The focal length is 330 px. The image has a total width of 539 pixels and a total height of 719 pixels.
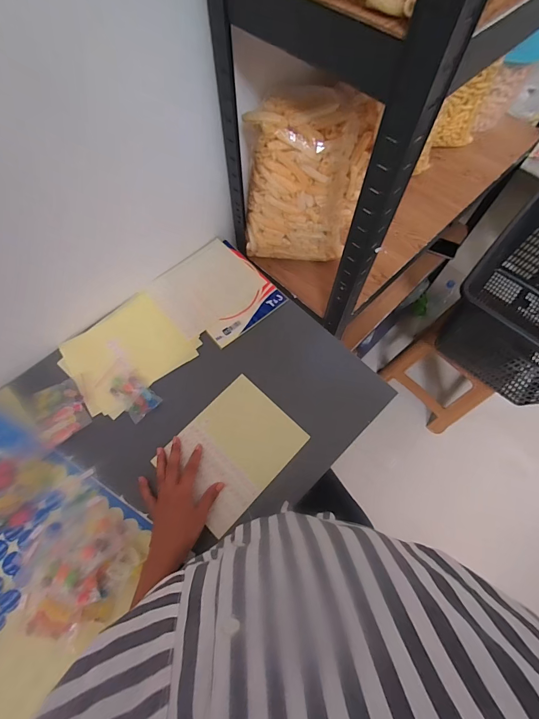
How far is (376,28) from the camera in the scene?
27.8 cm

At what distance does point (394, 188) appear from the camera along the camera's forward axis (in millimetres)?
375

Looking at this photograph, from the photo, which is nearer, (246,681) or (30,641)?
(246,681)

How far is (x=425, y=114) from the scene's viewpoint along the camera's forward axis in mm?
303

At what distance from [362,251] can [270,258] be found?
0.936 ft

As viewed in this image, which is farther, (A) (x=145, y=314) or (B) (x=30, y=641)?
(A) (x=145, y=314)

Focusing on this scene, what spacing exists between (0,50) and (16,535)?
58.5 centimetres

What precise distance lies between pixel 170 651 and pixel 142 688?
2.1 cm

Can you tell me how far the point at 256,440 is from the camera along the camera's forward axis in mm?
536

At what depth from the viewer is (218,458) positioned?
528mm

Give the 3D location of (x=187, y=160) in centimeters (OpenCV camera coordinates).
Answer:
(-14.8, -36.2, 59.9)

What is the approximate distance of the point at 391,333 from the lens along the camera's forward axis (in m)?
1.489

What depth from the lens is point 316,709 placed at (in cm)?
16.8

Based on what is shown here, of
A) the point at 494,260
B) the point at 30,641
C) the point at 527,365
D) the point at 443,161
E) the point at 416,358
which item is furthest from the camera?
the point at 416,358

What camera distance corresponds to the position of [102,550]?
1.444 ft

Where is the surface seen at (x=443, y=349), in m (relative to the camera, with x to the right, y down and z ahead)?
(0.531, -0.030, 1.007)

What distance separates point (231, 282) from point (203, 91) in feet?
1.038

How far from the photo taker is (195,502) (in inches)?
18.69

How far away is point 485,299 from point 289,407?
0.892 m

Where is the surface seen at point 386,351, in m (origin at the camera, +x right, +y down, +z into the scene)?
(0.531, -0.036, 1.497)

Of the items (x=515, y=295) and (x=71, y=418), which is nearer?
(x=71, y=418)

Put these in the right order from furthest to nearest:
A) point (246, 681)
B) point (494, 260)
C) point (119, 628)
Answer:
1. point (494, 260)
2. point (119, 628)
3. point (246, 681)

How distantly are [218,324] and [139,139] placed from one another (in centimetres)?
31.9
